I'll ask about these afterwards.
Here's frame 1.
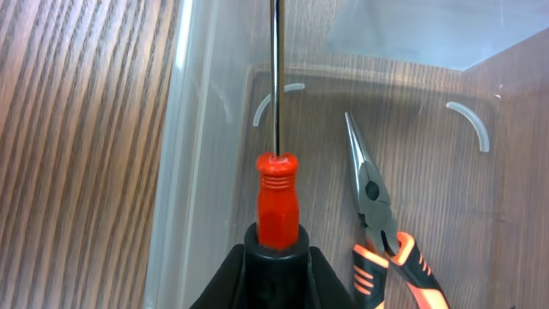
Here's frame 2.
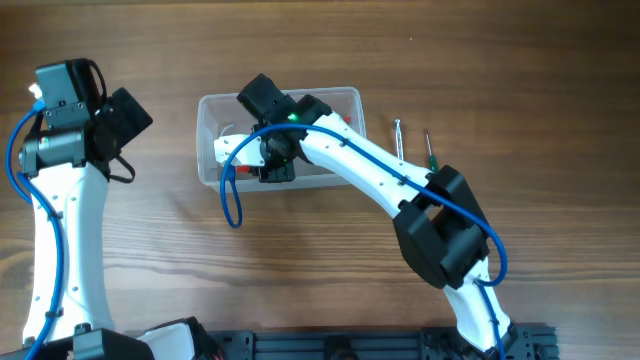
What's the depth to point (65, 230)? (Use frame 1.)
The z-distance from the camera to point (65, 230) is 163 mm.
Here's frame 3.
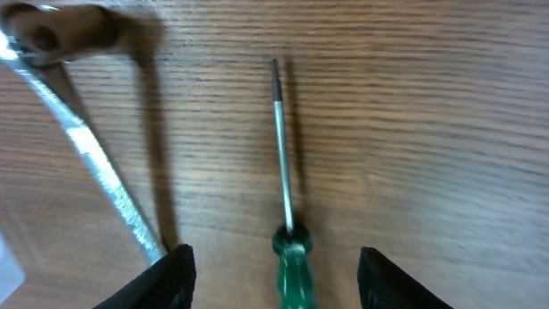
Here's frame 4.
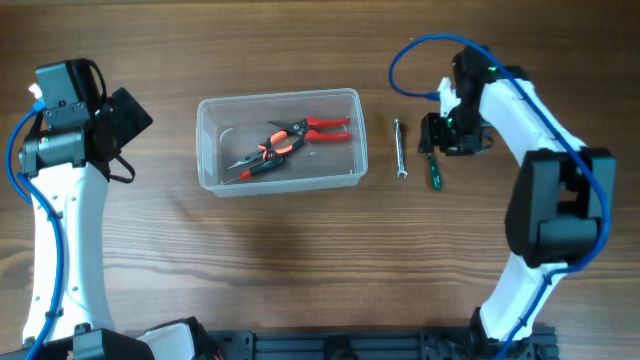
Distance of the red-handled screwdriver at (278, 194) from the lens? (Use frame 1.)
Along the camera's viewing axis, the red-handled screwdriver at (278, 194) is 81 mm out.
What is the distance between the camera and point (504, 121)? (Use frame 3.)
Point (504, 121) appears at a camera distance of 92 mm.
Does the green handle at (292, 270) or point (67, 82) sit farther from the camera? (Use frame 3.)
Of the green handle at (292, 270) and point (67, 82), the one with the larger depth is the green handle at (292, 270).
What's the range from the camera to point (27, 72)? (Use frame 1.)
Relative to the camera, point (27, 72) sits at a depth of 165 mm.
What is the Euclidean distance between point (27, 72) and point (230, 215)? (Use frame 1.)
Point (27, 72) and point (230, 215) sit about 142 mm from each other.
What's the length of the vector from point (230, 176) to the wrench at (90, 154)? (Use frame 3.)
Going straight from point (230, 176) to the wrench at (90, 154) covers 50 mm.
